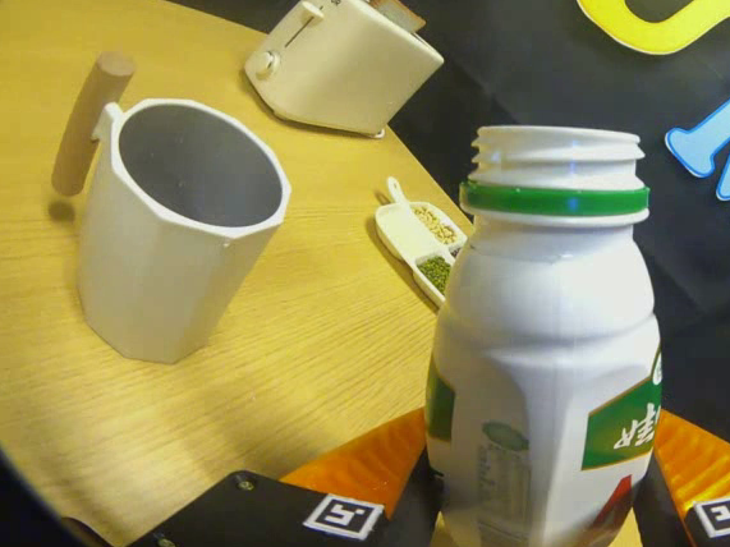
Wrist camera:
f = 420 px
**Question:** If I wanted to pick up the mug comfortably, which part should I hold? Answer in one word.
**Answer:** Handle

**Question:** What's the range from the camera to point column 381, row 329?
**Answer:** Its depth is about 33.4 centimeters.

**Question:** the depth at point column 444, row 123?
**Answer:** Around 78.0 centimeters.

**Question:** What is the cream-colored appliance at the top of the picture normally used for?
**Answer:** Toasting bread

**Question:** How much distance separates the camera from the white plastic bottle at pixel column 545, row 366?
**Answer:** Maybe 6.9 centimeters.

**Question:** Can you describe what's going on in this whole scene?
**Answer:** A gripper with orange fingers is at a white plastic bottle with a green ring around its open neck, seen up close. Behind it, a wooden-looking table holds a white mug with a brown handle, a cream toaster and a small divided dish of grains or beans. The background beyond the table is dark, with parts of colorful yellow and blue shapes on it.

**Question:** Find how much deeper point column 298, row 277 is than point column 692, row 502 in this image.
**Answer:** That's about 26.7 centimeters.

